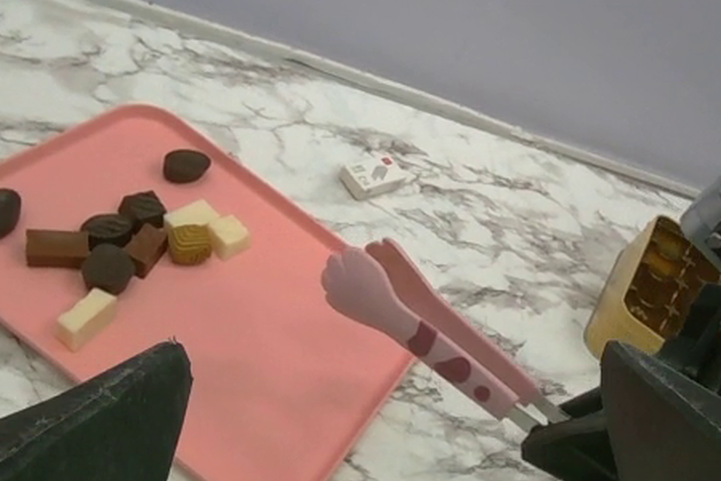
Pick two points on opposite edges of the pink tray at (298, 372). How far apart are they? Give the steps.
Physical span ≈ 30.9 cm
Opposite edges: (14, 157), (360, 432)
Span in pixels = √((360 - 14)² + (432 - 157)²) = 442 px
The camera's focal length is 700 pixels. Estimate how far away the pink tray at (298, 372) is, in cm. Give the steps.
Depth = focal length × physical span / span in pixels = 700 × 30.9 / 442 = 48.9 cm
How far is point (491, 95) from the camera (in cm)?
78.9
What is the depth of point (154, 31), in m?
0.641
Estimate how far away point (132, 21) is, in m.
0.637
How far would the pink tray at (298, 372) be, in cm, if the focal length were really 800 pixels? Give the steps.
Depth = focal length × physical span / span in pixels = 800 × 30.9 / 442 = 55.9 cm
